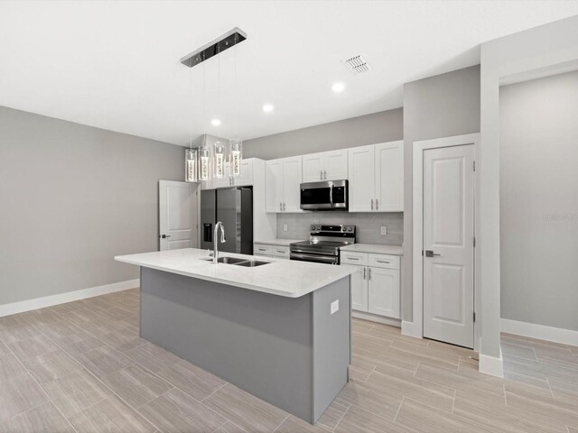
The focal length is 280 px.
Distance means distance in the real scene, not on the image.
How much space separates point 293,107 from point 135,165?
130 inches

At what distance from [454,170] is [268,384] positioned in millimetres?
2686

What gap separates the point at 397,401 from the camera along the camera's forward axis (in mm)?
2080

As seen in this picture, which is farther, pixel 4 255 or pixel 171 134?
pixel 171 134

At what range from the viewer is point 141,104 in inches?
150

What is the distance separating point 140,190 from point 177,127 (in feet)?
4.90

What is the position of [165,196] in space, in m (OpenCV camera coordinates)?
(-2.50, -0.41, 5.71)

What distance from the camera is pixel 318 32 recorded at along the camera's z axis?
2.34m

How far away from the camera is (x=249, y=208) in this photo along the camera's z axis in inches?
192

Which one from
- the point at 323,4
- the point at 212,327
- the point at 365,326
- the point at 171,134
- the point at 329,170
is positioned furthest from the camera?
the point at 171,134

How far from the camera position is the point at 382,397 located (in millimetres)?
2135

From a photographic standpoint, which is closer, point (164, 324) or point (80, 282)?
point (164, 324)

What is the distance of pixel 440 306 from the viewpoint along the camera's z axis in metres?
3.03

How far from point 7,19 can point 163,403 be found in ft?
10.2

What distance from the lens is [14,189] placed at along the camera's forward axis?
398cm

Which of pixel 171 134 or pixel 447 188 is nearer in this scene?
pixel 447 188

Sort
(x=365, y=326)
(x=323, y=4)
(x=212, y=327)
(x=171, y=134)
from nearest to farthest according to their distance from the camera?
(x=323, y=4) → (x=212, y=327) → (x=365, y=326) → (x=171, y=134)

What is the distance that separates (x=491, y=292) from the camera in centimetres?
243

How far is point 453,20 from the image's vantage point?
7.23 ft

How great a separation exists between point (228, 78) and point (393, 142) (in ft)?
7.24

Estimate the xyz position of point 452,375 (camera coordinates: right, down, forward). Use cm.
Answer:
(140, 136, 241)

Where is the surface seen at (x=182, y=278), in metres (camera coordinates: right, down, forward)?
(-1.03, 0.60, 2.74)

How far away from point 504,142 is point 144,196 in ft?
18.9
